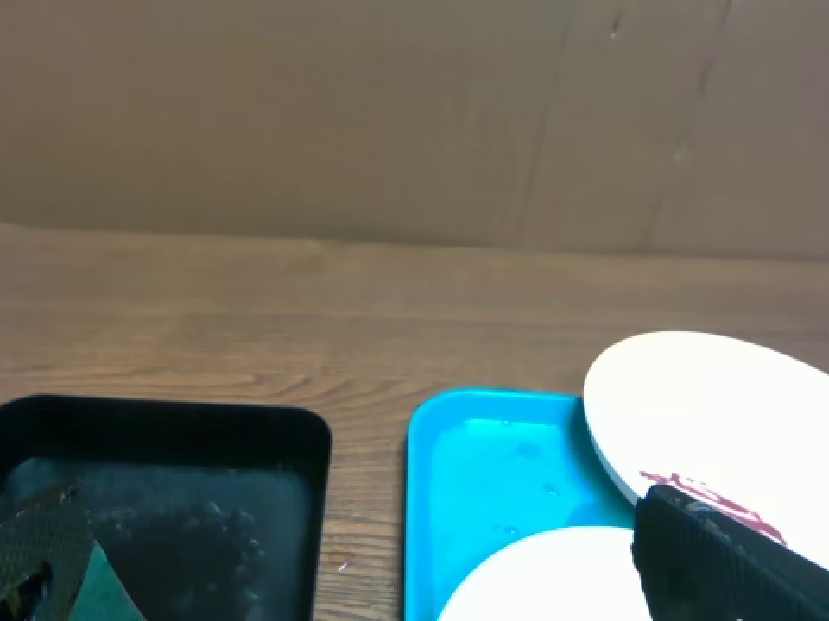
<question>With 10 centimeters more along my pointing direction, would I still be short of the black tray seen at (199, 475)?</question>
<answer>Yes.</answer>
<question>Figure out whether the black tray seen at (199, 475) lies left or right of the hand.</question>
<answer>left</answer>
